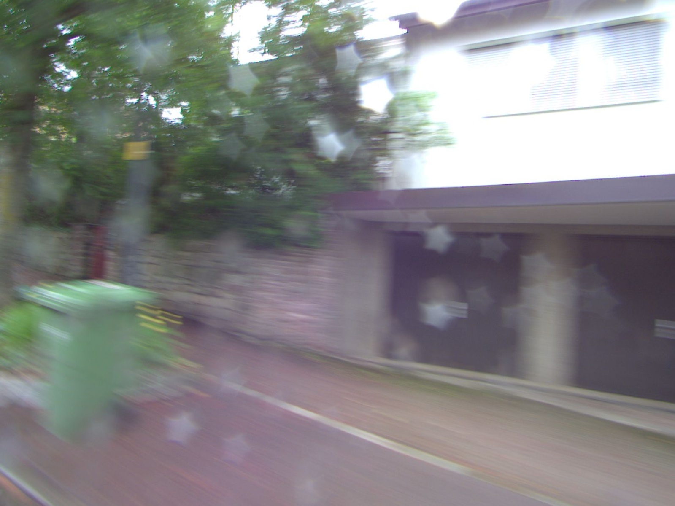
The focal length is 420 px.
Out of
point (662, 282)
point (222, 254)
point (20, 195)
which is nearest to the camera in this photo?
point (20, 195)

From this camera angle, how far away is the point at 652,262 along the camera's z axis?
625 cm

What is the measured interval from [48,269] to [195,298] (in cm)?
706

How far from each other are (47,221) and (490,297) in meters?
15.3

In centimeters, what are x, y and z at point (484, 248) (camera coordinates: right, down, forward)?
(252, -6, 721)

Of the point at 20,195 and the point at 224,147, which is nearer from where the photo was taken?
the point at 20,195

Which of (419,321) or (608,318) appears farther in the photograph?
(419,321)

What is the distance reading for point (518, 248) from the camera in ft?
23.0

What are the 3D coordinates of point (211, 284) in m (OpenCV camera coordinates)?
(-2.36, 0.56, 7.67)

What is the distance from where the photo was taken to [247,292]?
7041 millimetres

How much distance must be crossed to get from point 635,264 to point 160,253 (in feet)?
27.9

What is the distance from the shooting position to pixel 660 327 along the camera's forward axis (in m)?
6.17

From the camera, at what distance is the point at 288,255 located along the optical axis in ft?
23.6

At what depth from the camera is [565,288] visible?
22.0ft

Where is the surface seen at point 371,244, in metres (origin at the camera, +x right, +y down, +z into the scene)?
(0.63, -0.15, 8.03)

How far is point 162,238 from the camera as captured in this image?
8.73 metres

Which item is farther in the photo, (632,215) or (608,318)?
(608,318)

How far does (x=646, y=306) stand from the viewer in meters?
6.28

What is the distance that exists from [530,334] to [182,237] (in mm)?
6603

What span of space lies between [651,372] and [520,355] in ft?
5.63

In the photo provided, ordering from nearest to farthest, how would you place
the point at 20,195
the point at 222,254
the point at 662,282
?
the point at 20,195, the point at 662,282, the point at 222,254

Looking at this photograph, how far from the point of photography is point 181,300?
817 centimetres

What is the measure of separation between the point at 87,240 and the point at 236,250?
5.69 meters
